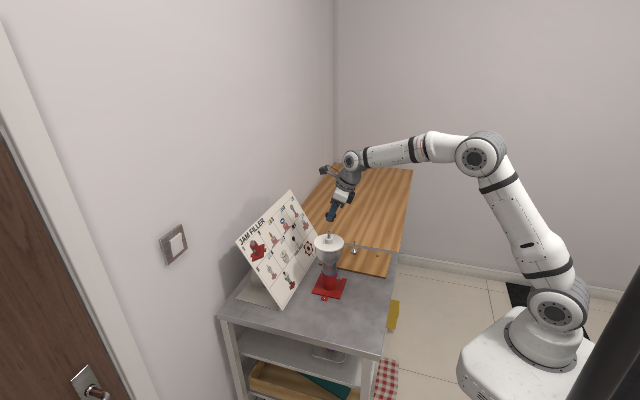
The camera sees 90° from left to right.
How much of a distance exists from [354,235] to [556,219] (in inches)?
60.41

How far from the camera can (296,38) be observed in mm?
1526

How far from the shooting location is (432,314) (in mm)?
2176

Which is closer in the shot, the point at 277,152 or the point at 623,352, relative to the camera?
the point at 623,352

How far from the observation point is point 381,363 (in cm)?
179.2

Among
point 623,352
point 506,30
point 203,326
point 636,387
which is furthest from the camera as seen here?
point 506,30

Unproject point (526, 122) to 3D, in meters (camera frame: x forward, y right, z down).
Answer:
(1.935, 1.251, -0.470)

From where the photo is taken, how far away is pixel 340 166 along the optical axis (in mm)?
2335

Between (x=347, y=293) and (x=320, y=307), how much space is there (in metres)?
0.121

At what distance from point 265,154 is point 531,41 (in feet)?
5.246

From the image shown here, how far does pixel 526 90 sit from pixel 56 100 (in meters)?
2.166

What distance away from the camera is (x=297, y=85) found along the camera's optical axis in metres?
1.608

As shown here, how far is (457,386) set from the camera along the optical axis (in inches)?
68.13

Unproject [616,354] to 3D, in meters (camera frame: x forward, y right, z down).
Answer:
(0.547, 0.508, 0.264)

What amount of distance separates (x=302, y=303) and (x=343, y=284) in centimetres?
17.6

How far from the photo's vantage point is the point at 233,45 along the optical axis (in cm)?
105.7

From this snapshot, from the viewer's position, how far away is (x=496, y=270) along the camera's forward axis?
2.419 meters

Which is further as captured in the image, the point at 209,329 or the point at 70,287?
the point at 209,329

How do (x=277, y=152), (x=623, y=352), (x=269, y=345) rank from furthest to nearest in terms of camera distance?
(x=277, y=152)
(x=269, y=345)
(x=623, y=352)

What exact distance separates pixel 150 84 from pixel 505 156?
851mm

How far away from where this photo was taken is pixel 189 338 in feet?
3.372

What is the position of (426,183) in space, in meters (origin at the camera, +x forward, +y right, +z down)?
(2.298, 0.766, -0.119)
